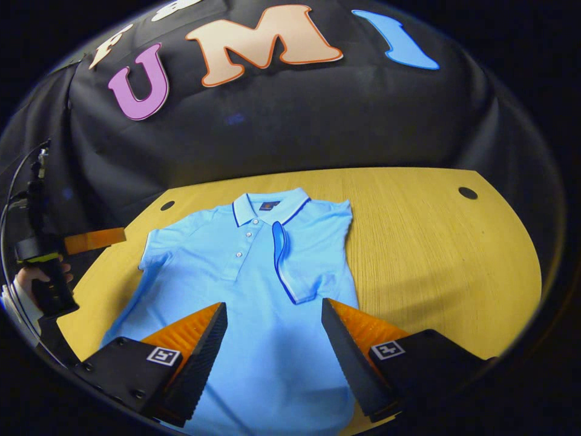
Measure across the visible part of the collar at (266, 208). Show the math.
Physical span ≈ 14.8 cm
Edge pixels: (233, 212), (303, 205)
Span in pixels = √((303 - 233)² + (212 - 205)²) = 70 px
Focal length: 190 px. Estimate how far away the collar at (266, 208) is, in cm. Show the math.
Distance from the camera = focal length · physical span / span in pixels = 190 · 14.8 / 70 = 40.2 cm
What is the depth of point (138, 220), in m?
0.534
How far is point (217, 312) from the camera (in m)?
0.124
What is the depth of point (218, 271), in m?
0.286
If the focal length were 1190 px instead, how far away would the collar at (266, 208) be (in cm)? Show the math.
Distance from the camera = focal length · physical span / span in pixels = 1190 · 14.8 / 70 = 251.6 cm
